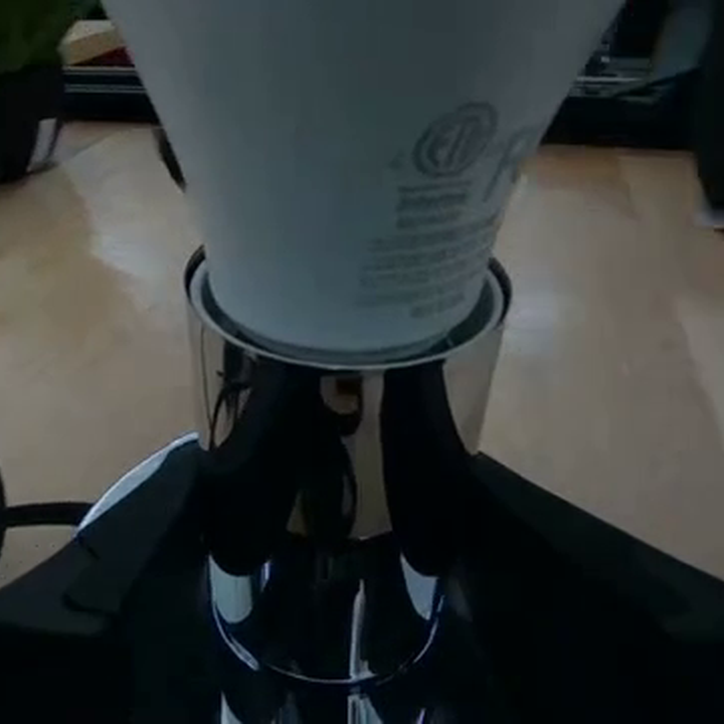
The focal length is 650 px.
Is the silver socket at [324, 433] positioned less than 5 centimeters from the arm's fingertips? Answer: Yes
